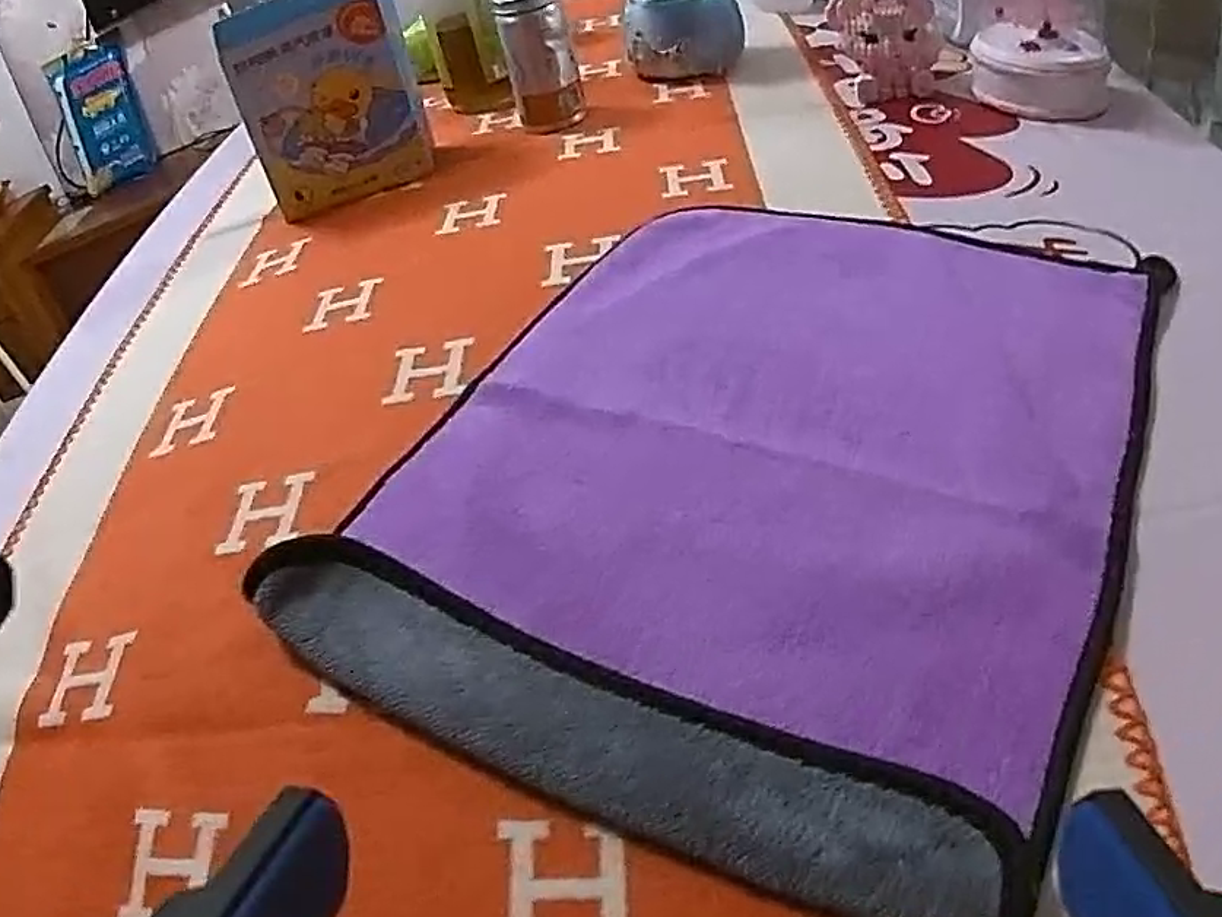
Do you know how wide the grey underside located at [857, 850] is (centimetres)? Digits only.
3.9
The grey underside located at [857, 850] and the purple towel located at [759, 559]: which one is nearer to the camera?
grey underside
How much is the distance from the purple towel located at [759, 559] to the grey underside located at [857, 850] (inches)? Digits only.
4.5
